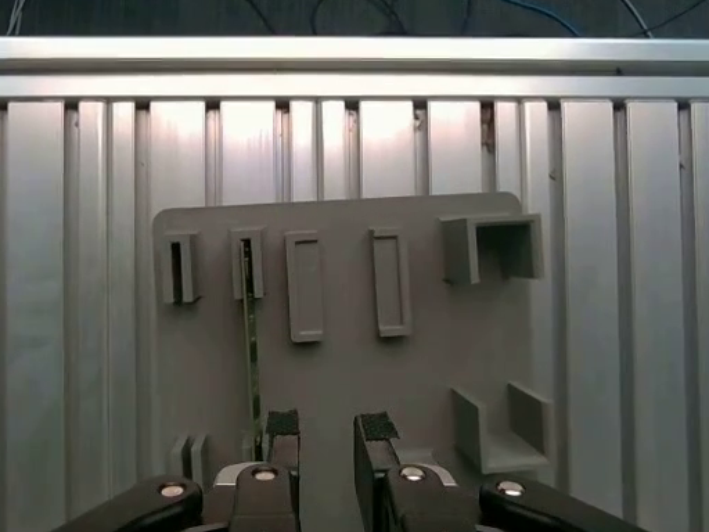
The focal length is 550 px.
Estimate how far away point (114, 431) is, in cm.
30.3
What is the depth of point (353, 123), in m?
0.319
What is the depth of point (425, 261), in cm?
30.6
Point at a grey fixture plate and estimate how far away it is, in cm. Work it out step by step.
Location: (367, 331)
Edge pixels: (160, 383), (530, 364)
Size in pixels = sqrt((530 - 160)**2 + (383 - 364)**2) = 370 px
Physical size ~ 20.7 cm
Distance from the camera = focal length * physical size / size in pixels = 550 * 20.7 / 370 = 30.8 cm
